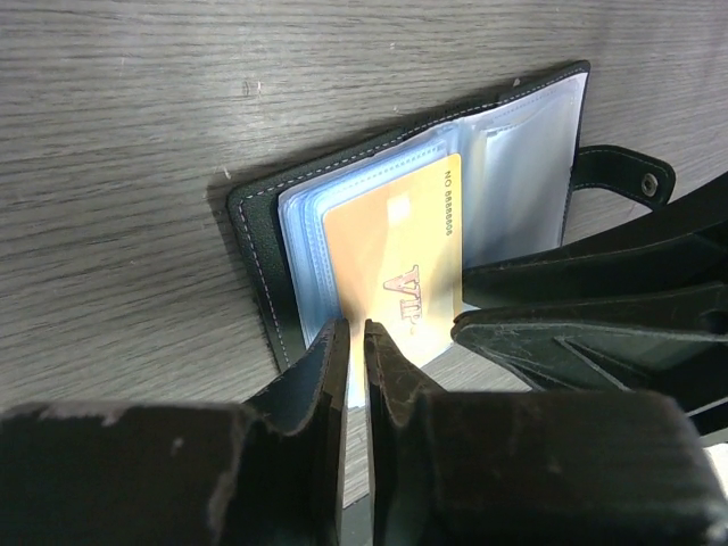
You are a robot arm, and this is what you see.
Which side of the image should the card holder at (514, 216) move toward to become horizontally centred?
Left
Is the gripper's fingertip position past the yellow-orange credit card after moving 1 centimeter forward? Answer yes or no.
No
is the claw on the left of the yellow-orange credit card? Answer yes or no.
Yes
